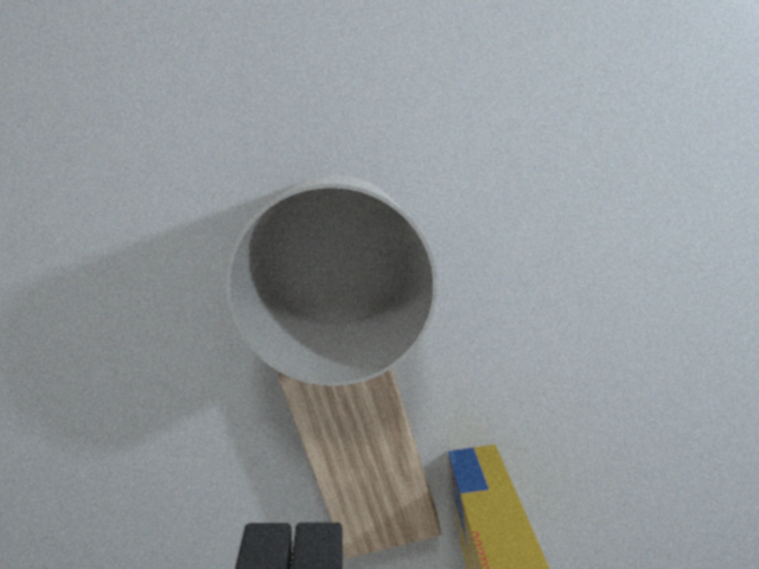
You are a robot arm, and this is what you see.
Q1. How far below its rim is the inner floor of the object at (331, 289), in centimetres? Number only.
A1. 8.1

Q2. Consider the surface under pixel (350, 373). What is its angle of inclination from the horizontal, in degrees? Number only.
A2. 87

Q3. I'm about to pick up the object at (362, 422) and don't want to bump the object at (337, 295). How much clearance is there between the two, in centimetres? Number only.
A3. 1.1

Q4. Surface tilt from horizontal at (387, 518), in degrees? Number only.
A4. 0

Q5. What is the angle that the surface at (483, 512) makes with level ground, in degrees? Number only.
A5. 90

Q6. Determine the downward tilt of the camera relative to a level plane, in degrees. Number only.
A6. 73

